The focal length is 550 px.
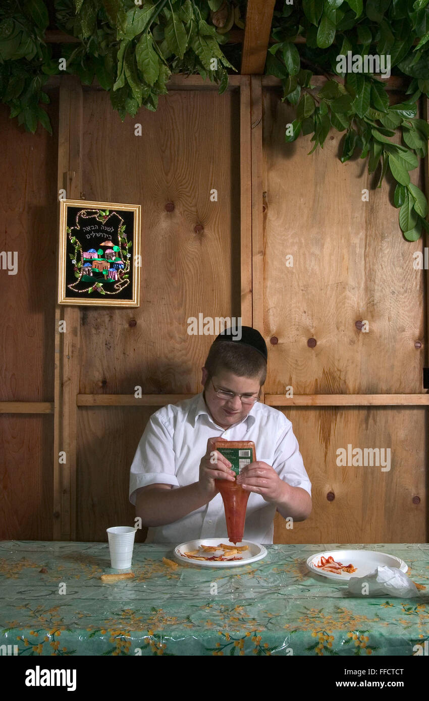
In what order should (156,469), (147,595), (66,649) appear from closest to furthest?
(66,649), (147,595), (156,469)

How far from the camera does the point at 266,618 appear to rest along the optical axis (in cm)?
121

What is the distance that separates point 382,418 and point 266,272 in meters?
0.90

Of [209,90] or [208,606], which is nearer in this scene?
[208,606]

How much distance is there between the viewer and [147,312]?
264 cm

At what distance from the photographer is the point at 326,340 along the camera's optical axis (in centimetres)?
266

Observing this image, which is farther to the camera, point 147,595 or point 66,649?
point 147,595

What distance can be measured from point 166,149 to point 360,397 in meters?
1.50

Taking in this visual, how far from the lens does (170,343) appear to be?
264cm

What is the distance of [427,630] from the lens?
1172 millimetres

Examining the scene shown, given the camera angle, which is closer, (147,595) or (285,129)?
(147,595)

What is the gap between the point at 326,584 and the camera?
1435 mm

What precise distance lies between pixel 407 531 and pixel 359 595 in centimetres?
145

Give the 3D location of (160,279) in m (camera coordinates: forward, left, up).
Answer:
(2.65, 0.26, 0.34)

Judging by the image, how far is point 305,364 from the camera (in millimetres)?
2646

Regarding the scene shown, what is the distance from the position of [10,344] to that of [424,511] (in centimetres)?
213

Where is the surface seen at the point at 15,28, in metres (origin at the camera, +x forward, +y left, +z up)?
(2.32, 0.83, 1.35)

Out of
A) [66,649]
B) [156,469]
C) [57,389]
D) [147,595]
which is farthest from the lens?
[57,389]

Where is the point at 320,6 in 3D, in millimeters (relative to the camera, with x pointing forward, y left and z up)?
(2062, -393, 1280)

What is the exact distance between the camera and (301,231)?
2672mm

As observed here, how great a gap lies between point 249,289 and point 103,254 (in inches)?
27.6

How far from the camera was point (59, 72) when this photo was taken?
2555 millimetres

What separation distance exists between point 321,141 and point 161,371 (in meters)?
1.28
